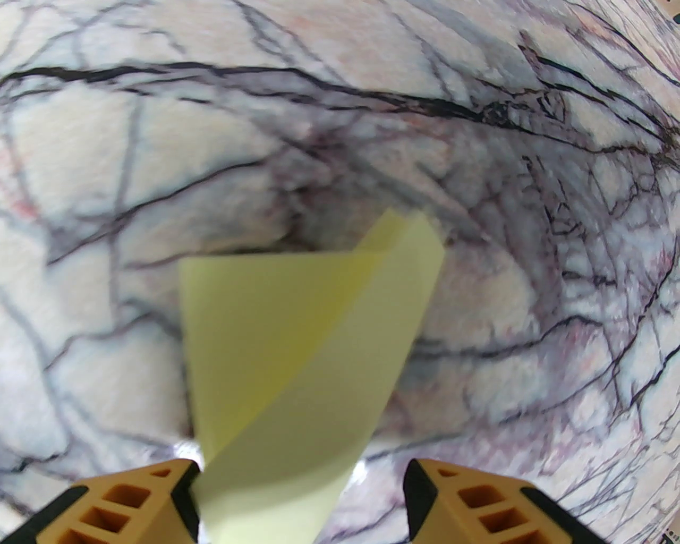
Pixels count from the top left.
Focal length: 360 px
In this picture, how far from the camera is the spot at pixel <107, 414>?
Answer: About 107 mm.
What distance separates the spot at pixel <67, 370> from the camera?
Answer: About 105 mm.
Let me check the distance from the spot at pixel <348, 521> to the spot at pixel <67, 370>.
Answer: About 120 mm.
Work out how far the spot at pixel <557, 443> is from the camera's viewpoint.
Answer: About 109 mm.
What depth would a depth sensor at the camera report for the spot at pixel <112, 393>?
Answer: About 106 mm.
